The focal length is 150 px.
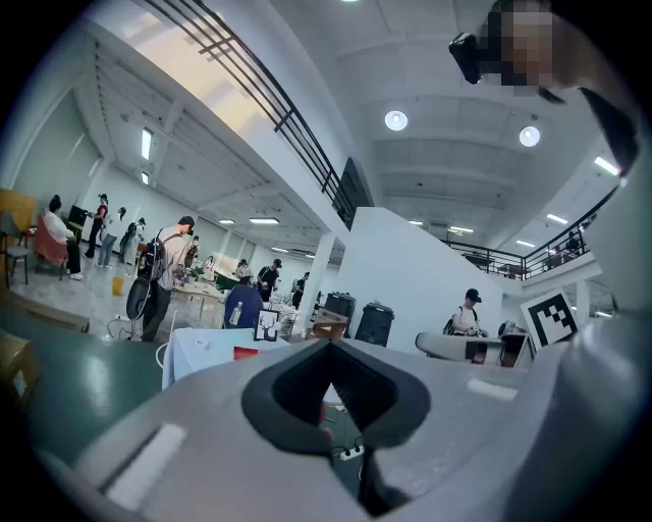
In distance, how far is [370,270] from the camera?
11.895ft

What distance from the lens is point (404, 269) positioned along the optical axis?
334.4 centimetres

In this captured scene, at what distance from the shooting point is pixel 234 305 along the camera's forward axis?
1.46m

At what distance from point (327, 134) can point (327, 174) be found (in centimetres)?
99.0

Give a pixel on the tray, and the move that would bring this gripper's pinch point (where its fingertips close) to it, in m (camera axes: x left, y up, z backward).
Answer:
(245, 353), offset (0.413, -0.393, -0.525)

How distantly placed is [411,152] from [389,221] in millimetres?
2518

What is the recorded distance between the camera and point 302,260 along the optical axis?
5.76m

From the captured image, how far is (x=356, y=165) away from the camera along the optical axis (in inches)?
158.45

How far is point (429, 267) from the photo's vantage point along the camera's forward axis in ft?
10.38

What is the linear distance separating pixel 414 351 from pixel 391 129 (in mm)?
5670

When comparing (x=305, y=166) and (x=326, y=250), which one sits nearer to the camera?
(x=305, y=166)

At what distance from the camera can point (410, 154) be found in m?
3.88

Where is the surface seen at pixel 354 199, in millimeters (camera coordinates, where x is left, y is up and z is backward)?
(-1110, 2680, -6241)

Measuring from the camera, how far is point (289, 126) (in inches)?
75.32

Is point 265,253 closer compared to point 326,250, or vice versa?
point 326,250

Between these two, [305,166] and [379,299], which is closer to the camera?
[305,166]

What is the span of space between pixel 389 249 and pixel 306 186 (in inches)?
95.21

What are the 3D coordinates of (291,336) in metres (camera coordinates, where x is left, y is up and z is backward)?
(0.682, -1.420, -2.705)
